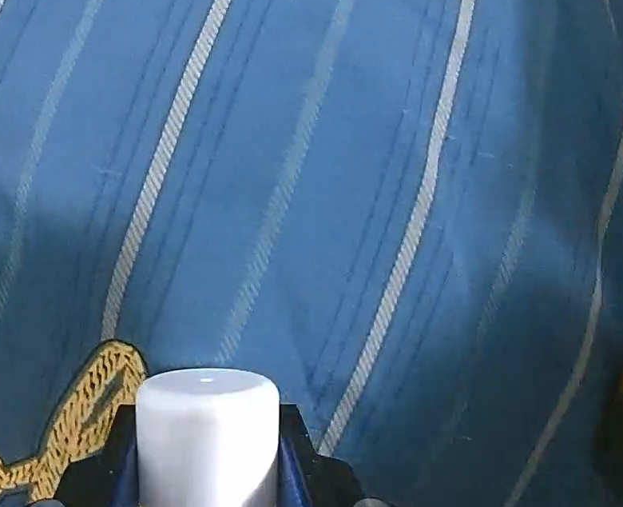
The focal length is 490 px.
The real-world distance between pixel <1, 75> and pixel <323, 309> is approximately 5 inches.
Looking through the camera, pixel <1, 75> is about 5 inches away.
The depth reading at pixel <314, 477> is 4 inches.
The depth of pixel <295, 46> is 6 inches.
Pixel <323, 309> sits 6 inches from the camera.
